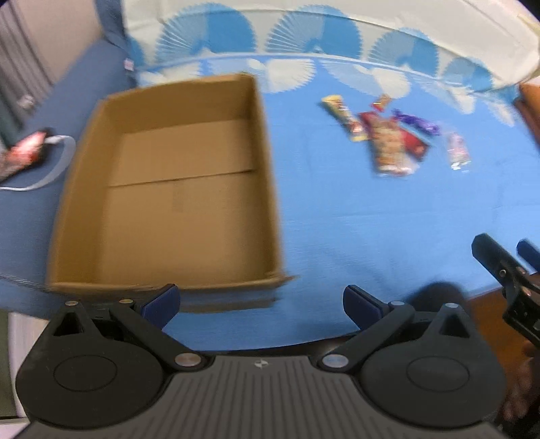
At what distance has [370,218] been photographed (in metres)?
0.391

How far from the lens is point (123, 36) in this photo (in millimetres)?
421

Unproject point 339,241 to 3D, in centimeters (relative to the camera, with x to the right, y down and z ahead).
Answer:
(11.7, 2.4, 37.4)

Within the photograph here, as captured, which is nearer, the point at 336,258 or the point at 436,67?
the point at 336,258

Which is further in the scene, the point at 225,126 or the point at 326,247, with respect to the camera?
the point at 225,126

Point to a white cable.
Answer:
(69, 152)

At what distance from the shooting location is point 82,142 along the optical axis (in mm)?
310

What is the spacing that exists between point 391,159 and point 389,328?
42.6 centimetres

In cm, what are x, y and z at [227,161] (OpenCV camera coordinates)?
(-6.0, -10.5, 40.1)

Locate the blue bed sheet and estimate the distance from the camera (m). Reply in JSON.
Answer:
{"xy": [354, 230], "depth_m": 0.382}

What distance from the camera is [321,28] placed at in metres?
0.494

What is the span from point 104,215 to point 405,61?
86.9 cm

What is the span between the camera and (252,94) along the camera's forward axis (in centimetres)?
37.9

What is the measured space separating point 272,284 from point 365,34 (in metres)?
0.695

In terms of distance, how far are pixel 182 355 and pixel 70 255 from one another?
0.984 ft

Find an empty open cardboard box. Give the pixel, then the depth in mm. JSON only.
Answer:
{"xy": [176, 189], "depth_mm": 381}

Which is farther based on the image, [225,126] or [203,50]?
[203,50]

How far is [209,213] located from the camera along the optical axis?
1.202 feet

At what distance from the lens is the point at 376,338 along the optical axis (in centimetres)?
6.8

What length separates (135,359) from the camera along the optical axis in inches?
2.14

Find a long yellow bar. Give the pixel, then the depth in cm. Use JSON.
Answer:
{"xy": [344, 117], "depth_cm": 45.8}
